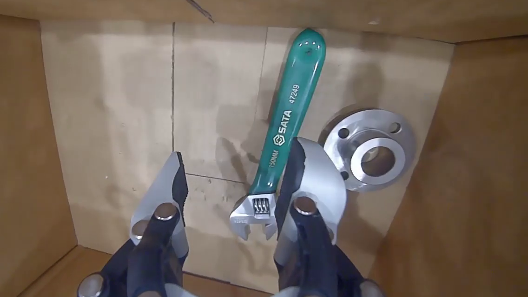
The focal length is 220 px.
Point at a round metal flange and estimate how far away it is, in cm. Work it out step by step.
Pixel: (370, 146)
Endpoints: (353, 114), (393, 182)
Apparent size = √((393 - 353)² + (182 - 114)²) = 79 px
Real size ≈ 4.7 cm
Distance from the camera = focal length × real size / apparent size = 220 × 4.7 / 79 = 13.1 cm
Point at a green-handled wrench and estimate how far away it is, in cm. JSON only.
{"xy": [306, 57], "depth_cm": 12.4}
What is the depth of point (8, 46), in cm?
14.4
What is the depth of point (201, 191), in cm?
18.5
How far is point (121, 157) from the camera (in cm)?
18.8
